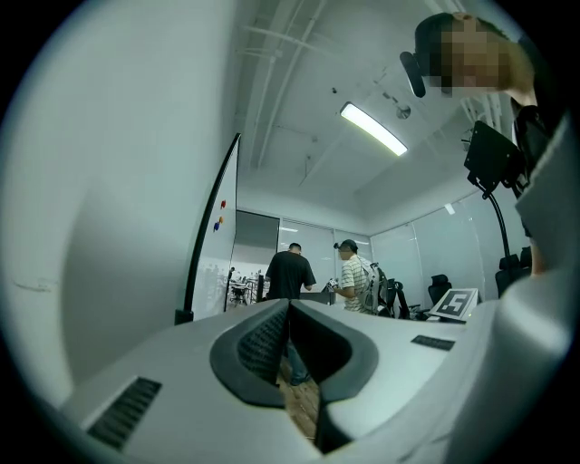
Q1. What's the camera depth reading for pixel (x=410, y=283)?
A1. 1.99 metres.

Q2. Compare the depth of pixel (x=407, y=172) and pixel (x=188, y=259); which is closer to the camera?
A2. Pixel (x=188, y=259).

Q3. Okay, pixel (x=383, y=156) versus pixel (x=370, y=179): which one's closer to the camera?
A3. Pixel (x=383, y=156).

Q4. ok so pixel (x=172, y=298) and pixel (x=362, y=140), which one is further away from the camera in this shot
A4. Pixel (x=362, y=140).

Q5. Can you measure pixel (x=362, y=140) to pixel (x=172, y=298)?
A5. 3.17 metres.

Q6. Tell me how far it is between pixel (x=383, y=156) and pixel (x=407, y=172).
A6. 0.64 metres.

